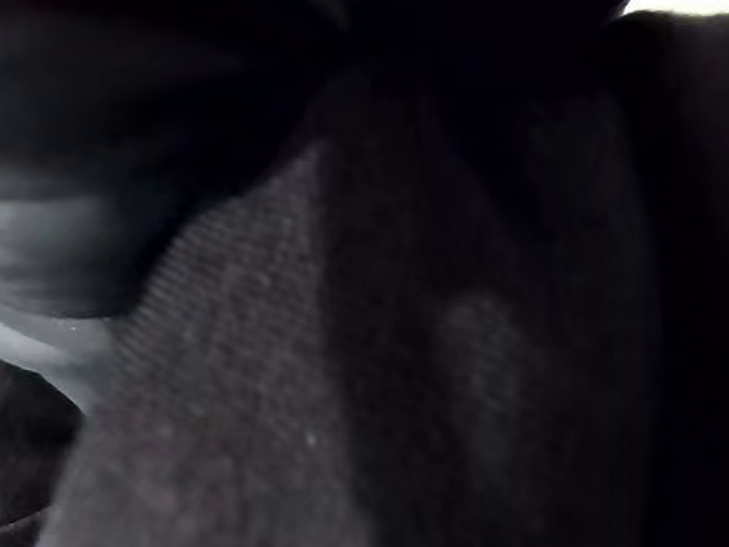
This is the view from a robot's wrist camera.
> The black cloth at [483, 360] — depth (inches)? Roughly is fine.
2 in
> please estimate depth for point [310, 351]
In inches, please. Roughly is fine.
2 in
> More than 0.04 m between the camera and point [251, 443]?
yes
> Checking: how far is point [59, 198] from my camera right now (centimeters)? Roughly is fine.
5 cm
